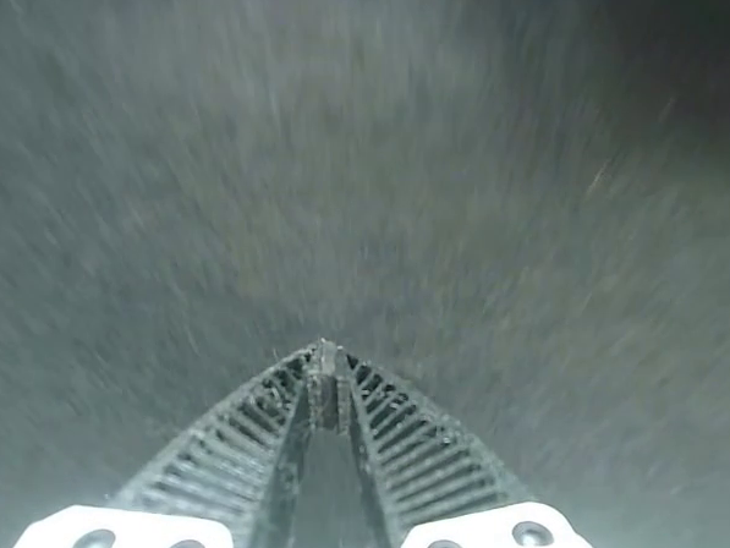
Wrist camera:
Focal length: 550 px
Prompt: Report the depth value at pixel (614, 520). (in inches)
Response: 5.6 in from the camera.

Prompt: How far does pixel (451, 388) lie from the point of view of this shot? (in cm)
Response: About 14.8 cm from the camera.

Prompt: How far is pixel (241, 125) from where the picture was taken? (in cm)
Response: Somewhere near 16.0 cm.

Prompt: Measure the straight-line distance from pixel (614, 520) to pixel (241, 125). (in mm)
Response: Best guess: 146 mm.

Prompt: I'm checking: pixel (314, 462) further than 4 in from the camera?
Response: yes

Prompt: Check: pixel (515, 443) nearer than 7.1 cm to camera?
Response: no

